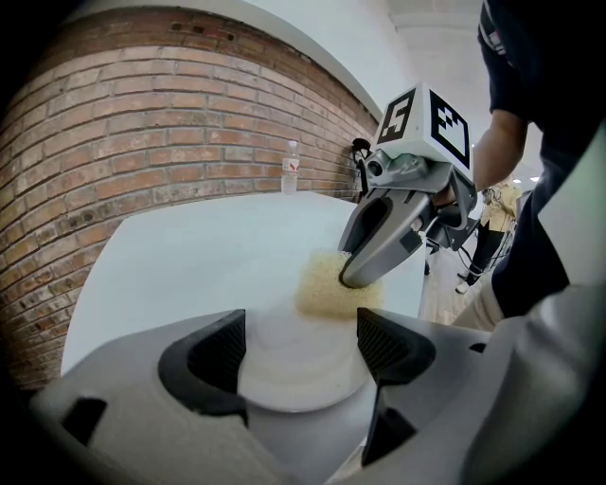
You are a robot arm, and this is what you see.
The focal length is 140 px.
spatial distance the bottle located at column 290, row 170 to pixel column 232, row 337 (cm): 61.7
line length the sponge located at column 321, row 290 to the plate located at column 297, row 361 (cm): 6.3
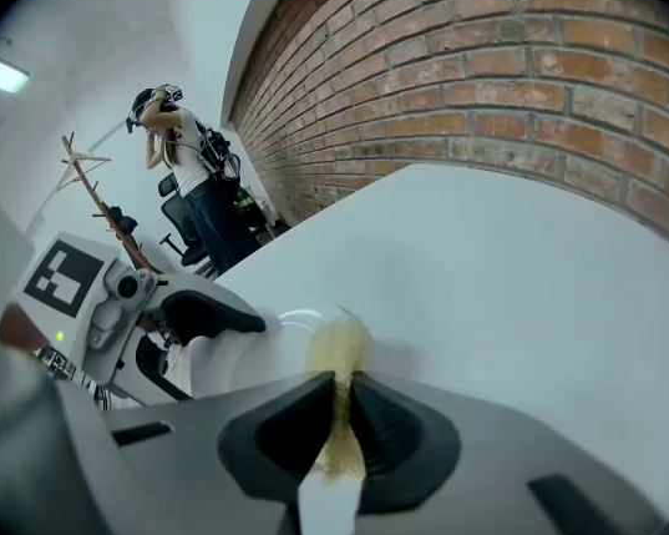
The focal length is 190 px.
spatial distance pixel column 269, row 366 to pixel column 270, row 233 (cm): 225.2
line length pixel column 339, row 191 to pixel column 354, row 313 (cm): 82.4
